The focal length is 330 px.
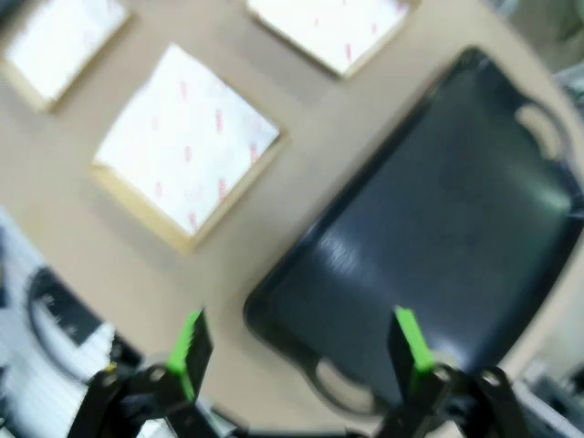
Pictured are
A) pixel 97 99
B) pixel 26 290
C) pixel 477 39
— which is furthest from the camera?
pixel 26 290

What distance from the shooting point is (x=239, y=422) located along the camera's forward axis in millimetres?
321

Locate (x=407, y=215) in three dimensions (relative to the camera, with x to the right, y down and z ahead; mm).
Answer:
(109, -10, 313)

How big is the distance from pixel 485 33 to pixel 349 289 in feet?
1.151

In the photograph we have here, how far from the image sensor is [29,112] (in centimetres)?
27.1

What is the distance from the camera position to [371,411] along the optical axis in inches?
12.08

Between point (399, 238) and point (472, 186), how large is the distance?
0.103m

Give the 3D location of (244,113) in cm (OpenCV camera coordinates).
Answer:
(-4.9, -10.5, 29.3)

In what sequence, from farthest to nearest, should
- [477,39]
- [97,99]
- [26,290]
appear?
[26,290], [477,39], [97,99]

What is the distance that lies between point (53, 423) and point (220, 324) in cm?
50.2

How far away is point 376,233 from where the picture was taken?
12.24 inches

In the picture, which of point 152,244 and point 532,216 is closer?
point 152,244

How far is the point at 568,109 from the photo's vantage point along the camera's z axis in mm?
332

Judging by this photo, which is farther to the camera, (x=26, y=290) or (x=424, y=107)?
(x=26, y=290)

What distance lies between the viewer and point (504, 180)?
32.2cm

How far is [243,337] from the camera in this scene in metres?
0.312

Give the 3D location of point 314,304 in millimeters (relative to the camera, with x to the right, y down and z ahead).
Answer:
(17, 75, 312)

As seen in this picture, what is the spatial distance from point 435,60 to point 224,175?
256mm

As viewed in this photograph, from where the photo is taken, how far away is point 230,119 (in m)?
0.293

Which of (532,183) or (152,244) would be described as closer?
(152,244)

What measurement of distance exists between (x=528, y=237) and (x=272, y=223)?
0.305 metres

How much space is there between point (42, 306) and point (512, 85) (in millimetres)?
730

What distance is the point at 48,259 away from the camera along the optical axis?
287 mm
